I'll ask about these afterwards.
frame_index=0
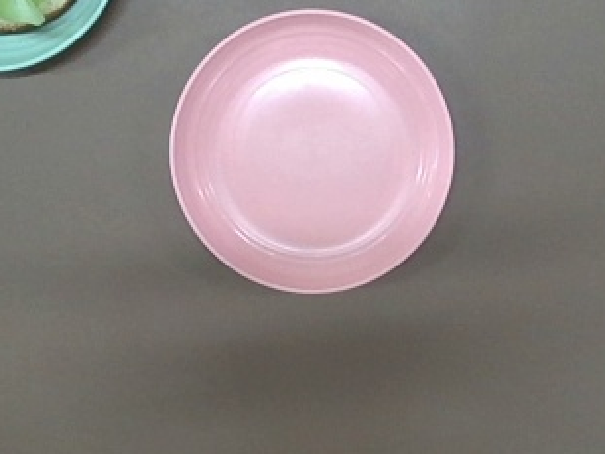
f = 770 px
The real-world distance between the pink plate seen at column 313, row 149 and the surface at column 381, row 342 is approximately 15.5 cm.
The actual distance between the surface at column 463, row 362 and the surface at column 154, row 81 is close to 31.0 cm.
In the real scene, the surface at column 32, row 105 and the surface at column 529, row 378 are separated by 42.2 cm, point to point.
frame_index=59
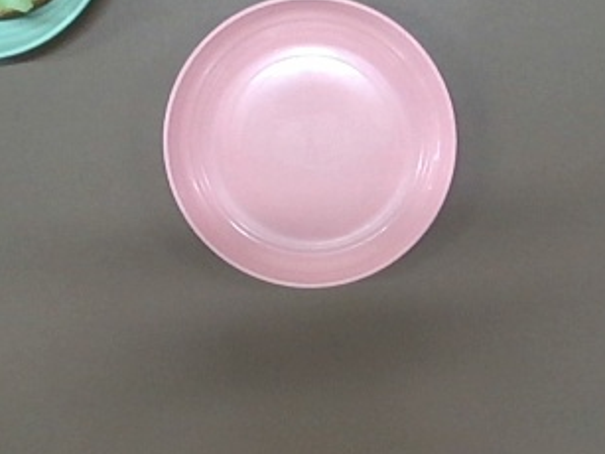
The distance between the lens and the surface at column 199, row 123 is 52.4 cm.
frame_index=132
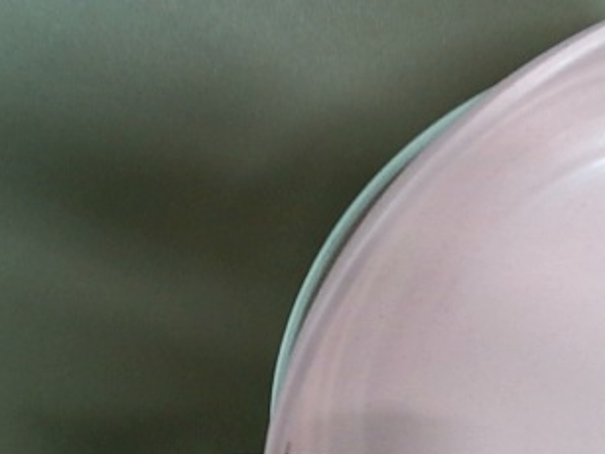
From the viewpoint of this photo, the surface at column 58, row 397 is 20.8 cm away.
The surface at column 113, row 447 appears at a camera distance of 21.5 cm.
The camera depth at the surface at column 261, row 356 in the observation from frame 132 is 21.5 cm.
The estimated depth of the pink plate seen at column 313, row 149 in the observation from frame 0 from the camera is 55.0 cm.
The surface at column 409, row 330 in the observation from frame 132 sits 17.4 cm from the camera.
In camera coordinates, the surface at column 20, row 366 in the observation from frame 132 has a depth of 20.4 cm.
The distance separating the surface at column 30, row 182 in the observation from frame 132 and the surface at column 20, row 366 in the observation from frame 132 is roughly 4.9 cm.
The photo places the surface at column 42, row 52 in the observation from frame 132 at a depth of 20.5 cm.
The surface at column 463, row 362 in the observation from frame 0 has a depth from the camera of 57.9 cm.
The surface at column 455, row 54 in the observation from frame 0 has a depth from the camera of 54.2 cm.
